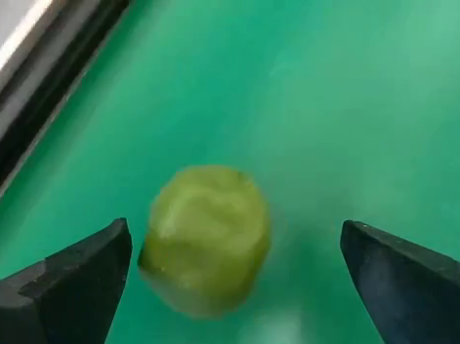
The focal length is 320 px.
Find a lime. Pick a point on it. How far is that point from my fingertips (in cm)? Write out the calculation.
Where the fingertips would meet: pixel (239, 233), depth ~ 11.0 cm
Lime: pixel (206, 239), depth ~ 10.1 cm
Forward = object depth - fingertip depth = 10.1 - 11.0 = -0.9 cm
Right of the fingertips ~ -1.1 cm
Down from the fingertips ~ 0.0 cm
Distance = sqrt(forward**2 + right**2 + down**2) = sqrt((-0.9)**2 + (-1.1)**2 + 0.0**2) = 1.4 cm
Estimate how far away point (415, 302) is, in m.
0.07
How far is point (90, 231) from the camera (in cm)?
13.9
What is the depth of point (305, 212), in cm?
13.7
